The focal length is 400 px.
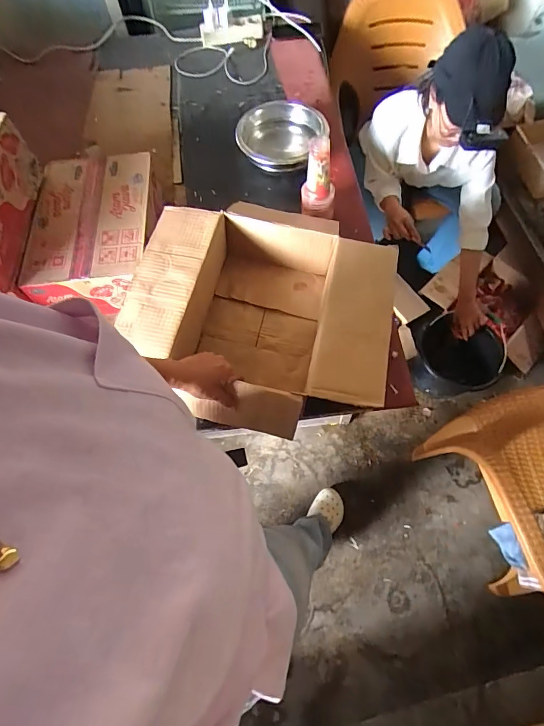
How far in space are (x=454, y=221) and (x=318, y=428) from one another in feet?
2.938

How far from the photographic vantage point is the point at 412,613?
119.0 cm

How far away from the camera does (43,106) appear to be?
1.177 m

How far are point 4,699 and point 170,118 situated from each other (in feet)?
4.181

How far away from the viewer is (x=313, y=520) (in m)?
1.187

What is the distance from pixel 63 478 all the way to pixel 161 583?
7.7 centimetres

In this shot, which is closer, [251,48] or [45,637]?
[45,637]

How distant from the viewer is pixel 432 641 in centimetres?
117.1

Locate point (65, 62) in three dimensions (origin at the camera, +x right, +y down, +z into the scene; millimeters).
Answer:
(-579, -844, 1113)

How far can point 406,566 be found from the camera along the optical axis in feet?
4.050

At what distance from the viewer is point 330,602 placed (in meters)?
1.208

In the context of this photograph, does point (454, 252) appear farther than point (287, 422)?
Yes

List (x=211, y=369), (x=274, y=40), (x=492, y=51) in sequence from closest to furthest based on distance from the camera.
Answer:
(x=211, y=369) < (x=492, y=51) < (x=274, y=40)

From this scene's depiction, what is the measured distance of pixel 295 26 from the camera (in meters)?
1.144

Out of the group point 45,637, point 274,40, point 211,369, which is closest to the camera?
point 45,637

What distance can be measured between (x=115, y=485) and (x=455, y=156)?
3.859 ft

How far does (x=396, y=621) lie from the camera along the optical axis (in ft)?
3.884

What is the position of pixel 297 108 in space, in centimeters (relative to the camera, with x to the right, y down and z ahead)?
(6.4, -62.8, 97.6)

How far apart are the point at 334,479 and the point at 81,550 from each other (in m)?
1.251

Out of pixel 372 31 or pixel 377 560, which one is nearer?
pixel 377 560

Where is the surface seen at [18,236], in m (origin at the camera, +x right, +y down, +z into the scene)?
(-0.460, -0.229, 0.717)

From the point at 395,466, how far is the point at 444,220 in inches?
35.60

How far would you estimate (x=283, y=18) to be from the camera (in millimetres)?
1149
